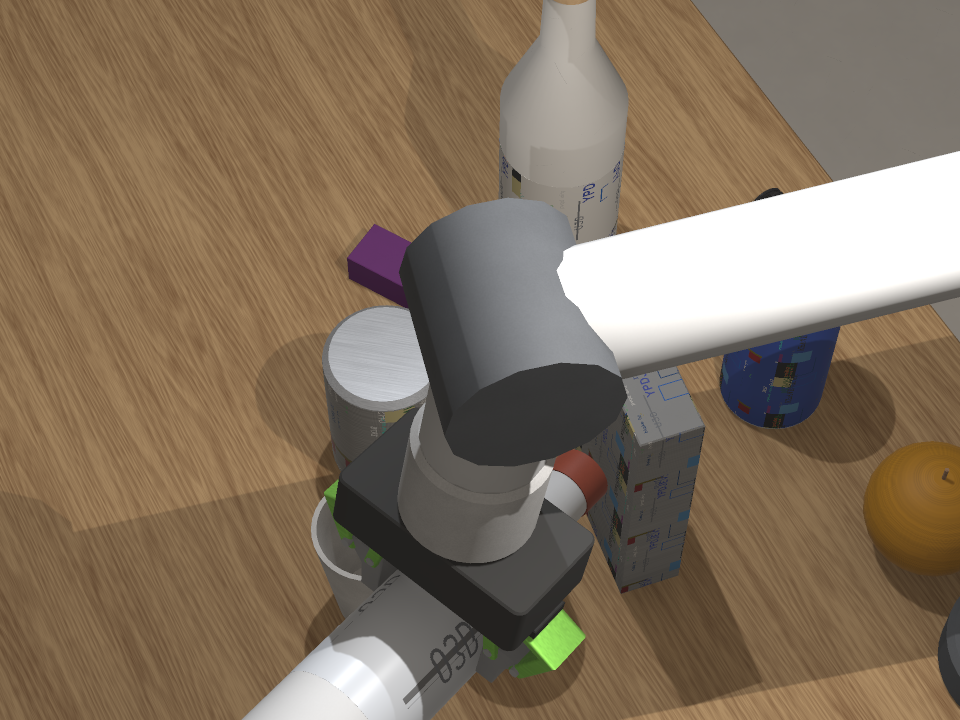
delta depth point (940, 17) vs point (213, 588)?

1.45m, approximately.

delta depth point (308, 157) vs point (744, 697)?

0.22m, approximately.

delta depth point (281, 407) vs point (401, 523)?

0.43m, approximately.

